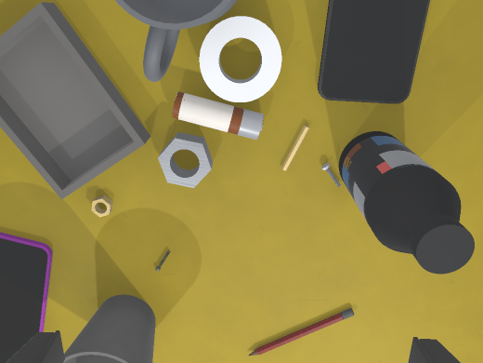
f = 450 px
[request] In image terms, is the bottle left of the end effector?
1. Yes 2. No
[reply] 2. No
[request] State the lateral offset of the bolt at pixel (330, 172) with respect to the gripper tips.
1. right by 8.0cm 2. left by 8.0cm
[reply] 1. right by 8.0cm
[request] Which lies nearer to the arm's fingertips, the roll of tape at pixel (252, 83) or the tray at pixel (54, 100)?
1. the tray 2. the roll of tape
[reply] 2. the roll of tape
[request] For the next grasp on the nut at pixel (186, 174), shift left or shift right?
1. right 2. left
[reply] 2. left
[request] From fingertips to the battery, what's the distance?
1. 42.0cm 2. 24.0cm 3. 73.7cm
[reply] 2. 24.0cm
